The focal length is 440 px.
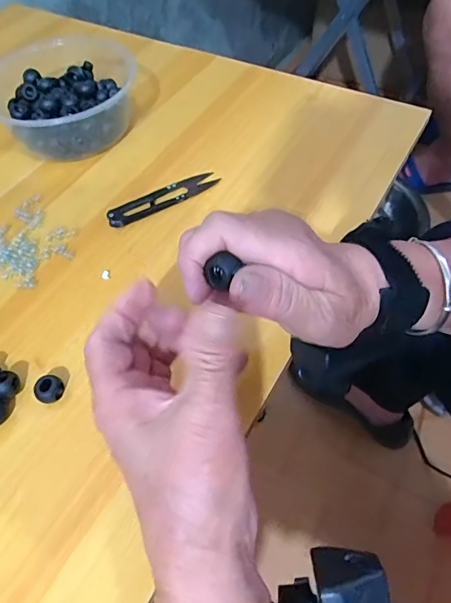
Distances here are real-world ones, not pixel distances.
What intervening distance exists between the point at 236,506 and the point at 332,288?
9.9 centimetres

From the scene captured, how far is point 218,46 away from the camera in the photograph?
1.050 meters

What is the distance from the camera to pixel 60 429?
0.271m

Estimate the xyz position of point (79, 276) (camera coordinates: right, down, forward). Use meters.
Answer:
(-0.111, -0.019, 0.334)

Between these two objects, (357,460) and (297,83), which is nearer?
(297,83)

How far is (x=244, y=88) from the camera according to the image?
465 mm

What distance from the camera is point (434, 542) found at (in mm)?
648

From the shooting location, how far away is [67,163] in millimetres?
407

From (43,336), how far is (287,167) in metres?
0.250

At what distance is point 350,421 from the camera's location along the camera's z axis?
73.5cm

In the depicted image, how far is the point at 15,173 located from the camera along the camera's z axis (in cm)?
39.8

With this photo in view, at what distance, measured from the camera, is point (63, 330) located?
0.309m

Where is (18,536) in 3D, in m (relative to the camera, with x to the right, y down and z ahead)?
(-0.113, 0.128, 0.238)

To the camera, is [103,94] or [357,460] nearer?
[103,94]

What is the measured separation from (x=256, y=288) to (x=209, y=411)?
0.172ft

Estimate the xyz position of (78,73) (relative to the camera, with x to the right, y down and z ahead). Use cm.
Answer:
(-14.3, -22.1, 43.0)

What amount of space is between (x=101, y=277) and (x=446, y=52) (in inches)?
25.78

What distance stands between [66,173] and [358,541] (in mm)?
641

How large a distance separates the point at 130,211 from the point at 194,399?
0.779 ft

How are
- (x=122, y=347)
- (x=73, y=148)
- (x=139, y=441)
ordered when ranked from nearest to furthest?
1. (x=139, y=441)
2. (x=122, y=347)
3. (x=73, y=148)

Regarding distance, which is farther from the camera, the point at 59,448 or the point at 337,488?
the point at 337,488

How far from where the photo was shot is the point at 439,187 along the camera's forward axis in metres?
0.999

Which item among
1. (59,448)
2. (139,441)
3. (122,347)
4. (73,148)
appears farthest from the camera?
(73,148)
